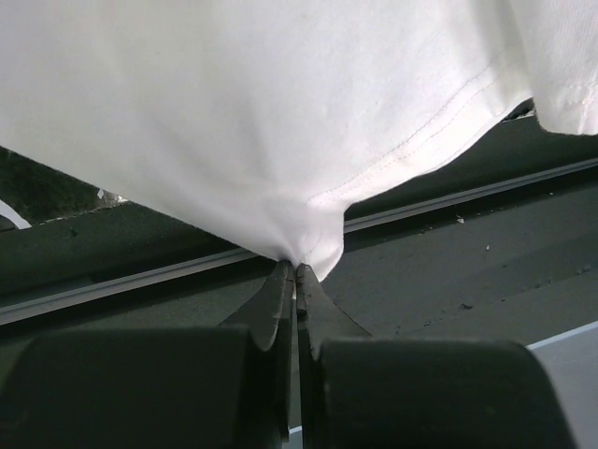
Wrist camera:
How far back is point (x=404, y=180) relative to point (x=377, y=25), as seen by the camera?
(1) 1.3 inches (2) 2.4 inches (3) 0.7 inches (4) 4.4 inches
1
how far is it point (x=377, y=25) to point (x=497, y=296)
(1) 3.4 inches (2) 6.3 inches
2
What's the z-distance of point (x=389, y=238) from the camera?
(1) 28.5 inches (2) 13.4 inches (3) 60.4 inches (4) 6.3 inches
4
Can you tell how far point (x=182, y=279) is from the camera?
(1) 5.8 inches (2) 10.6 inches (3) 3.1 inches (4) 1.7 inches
1
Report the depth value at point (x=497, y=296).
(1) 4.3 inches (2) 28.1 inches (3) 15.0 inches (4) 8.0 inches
4
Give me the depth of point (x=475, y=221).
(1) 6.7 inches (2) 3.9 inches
1
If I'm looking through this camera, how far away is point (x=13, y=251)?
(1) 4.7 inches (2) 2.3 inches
1
